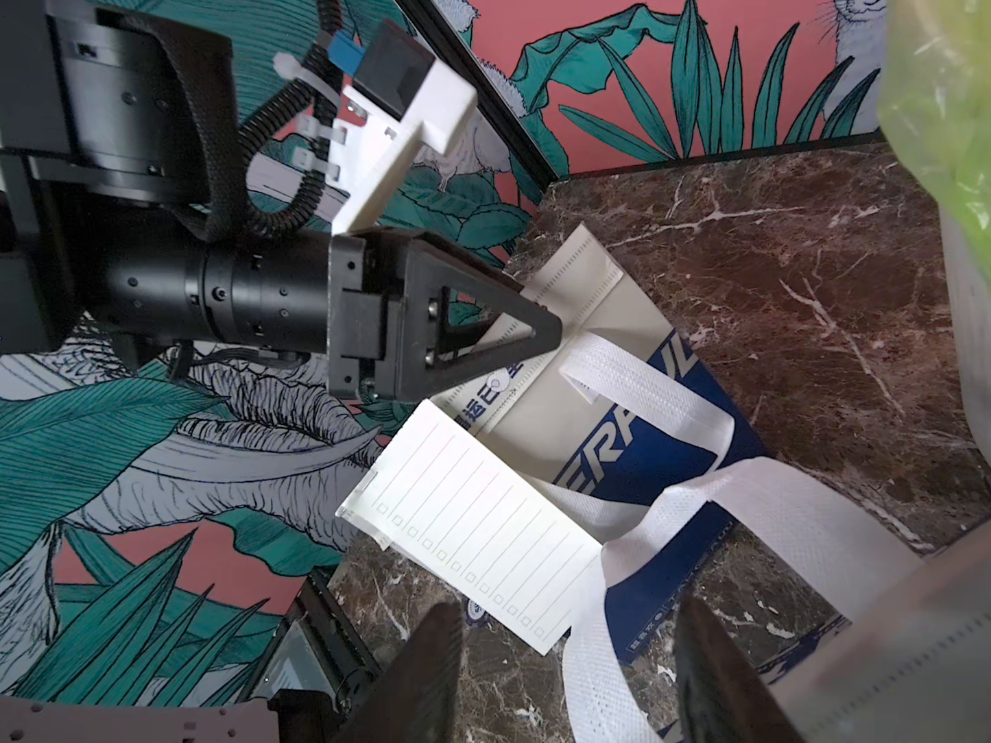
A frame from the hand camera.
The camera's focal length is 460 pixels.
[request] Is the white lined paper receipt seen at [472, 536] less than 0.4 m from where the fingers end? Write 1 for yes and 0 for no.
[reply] 1
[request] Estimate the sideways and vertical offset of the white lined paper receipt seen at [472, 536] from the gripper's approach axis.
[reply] 0.049 m left, 0.107 m down
